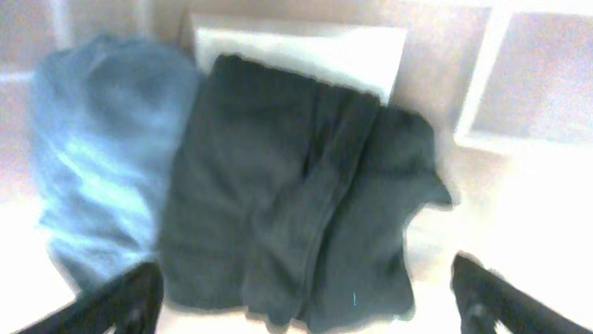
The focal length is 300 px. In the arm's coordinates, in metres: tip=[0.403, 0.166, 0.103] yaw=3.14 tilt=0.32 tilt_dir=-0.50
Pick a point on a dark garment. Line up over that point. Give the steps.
Dark garment: pixel (306, 179)
Going straight down, the gripper lands at: (330, 198)
Error right in the picture ≈ -0.013 m
Error up in the picture ≈ 0.008 m
Picture right, in the arm's axes = (cos(yaw), sin(yaw)) = (cos(3.14), sin(3.14)) = (-1.000, 0.002)
Picture up, in the arm's axes = (-sin(yaw), cos(yaw)) = (-0.002, -1.000)
Move = error right × picture right + error up × picture up = -0.013 × (-1.000, 0.002) + 0.008 × (-0.002, -1.000) = (0.013, -0.008) m
Goal = tip + move = (0.403, 0.166) + (0.013, -0.008) = (0.416, 0.158) m
Length of the move = √(0.013² + (-0.008)²) = 0.015 m
Lined up to begin with (within 0.02 m)? 0.015 < 0.02, so yes
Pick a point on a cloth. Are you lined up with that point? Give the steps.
Cloth: pixel (114, 91)
Going straight down, the gripper lands at: (330, 198)
Error right in the picture ≈ -0.120 m
Error up in the picture ≈ 0.053 m
Picture right, in the arm's axes = (cos(yaw), sin(yaw)) = (cos(3.14), sin(3.14)) = (-1.000, 0.002)
Picture up, in the arm's axes = (-sin(yaw), cos(yaw)) = (-0.002, -1.000)
Move = error right × picture right + error up × picture up = -0.120 × (-1.000, 0.002) + 0.053 × (-0.002, -1.000) = (0.120, -0.053) m
Goal = tip + move = (0.403, 0.166) + (0.120, -0.053) = (0.523, 0.113) m
Length of the move = √(0.120² + (-0.053)²) = 0.131 m
Lined up (within 0.02 m)? 0.131 ≥ 0.02, so no
